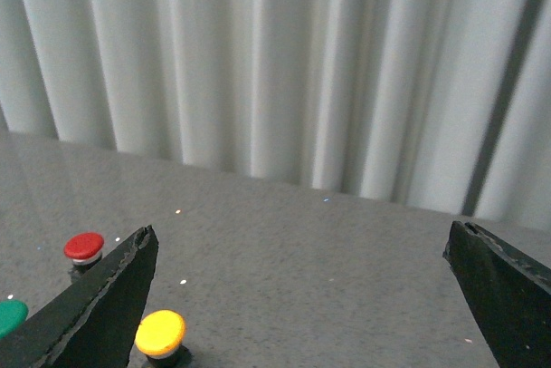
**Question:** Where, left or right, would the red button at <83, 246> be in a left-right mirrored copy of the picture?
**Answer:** right

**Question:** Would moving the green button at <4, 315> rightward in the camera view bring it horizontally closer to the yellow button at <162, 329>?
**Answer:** yes

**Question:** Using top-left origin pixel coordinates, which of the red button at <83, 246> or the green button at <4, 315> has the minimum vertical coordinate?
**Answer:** the red button

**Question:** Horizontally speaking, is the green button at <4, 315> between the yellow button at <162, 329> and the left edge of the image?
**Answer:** yes

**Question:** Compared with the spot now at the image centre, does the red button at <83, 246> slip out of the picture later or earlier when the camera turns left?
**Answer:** later

